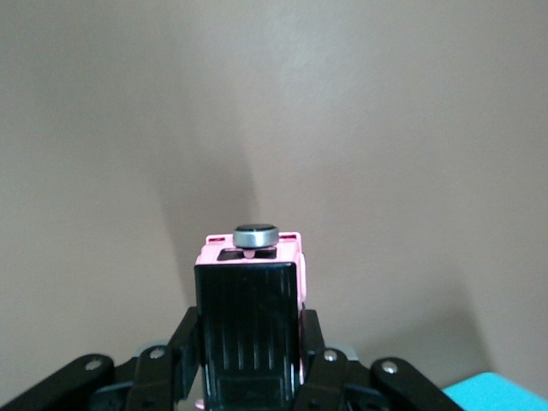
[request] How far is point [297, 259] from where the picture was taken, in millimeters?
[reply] 154 mm
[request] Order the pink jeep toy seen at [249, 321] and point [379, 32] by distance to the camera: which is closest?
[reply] the pink jeep toy seen at [249, 321]
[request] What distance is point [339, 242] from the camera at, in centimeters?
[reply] 26.1 cm
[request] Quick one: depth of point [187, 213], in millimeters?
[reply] 256 mm
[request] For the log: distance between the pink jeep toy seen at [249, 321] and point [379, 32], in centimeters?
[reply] 24.5 cm
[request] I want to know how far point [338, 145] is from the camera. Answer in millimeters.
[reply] 262 mm
